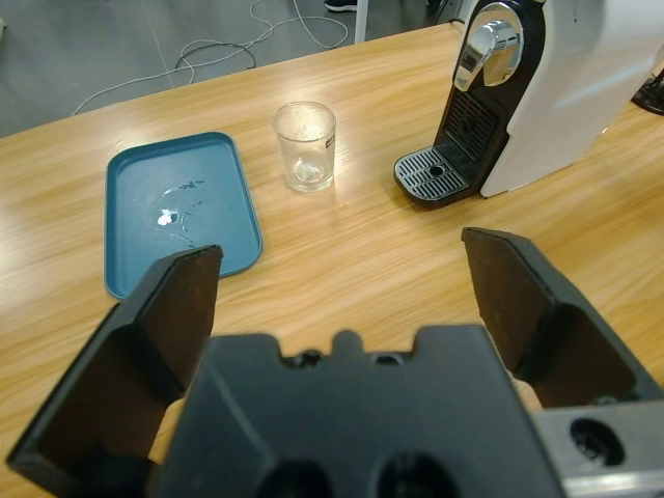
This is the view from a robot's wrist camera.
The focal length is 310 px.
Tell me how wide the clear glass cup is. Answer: Around 64 mm across.
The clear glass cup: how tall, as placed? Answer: It's 80 mm tall.
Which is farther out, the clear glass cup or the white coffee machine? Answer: Probably the clear glass cup.
